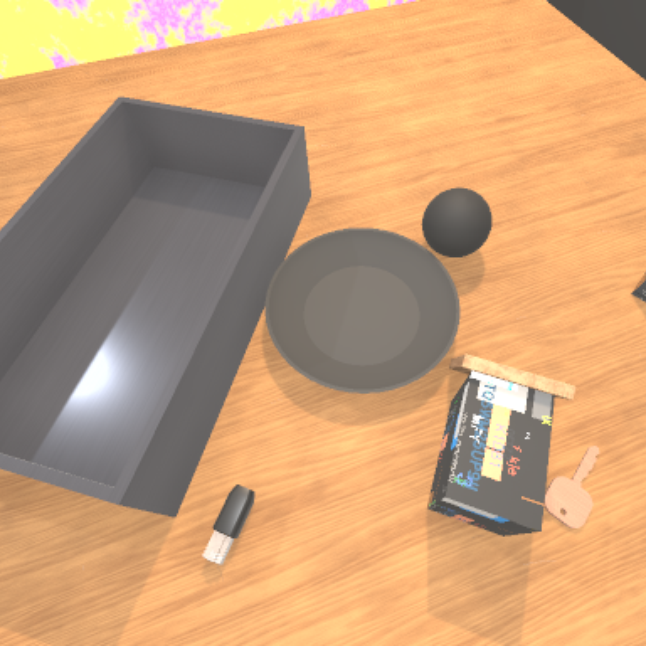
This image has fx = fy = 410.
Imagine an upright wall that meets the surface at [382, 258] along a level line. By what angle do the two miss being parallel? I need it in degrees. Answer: 59 deg
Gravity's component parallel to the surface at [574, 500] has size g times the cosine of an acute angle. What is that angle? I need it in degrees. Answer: 90 deg
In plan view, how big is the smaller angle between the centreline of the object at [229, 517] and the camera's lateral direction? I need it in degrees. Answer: 67 deg
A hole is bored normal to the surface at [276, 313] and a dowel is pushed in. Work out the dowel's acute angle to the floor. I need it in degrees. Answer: 55 deg
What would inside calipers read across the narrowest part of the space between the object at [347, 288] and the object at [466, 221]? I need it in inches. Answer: 0.2 inches
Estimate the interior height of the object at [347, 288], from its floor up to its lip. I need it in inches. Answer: 0.7 inches
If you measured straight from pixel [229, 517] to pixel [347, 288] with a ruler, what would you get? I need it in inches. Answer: 7.4 inches
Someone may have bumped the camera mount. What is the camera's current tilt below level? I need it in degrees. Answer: 60 deg
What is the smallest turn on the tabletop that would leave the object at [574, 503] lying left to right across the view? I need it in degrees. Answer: 49 deg
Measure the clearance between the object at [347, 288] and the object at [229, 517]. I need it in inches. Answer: 3.1 inches
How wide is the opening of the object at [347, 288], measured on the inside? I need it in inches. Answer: 5.7 inches
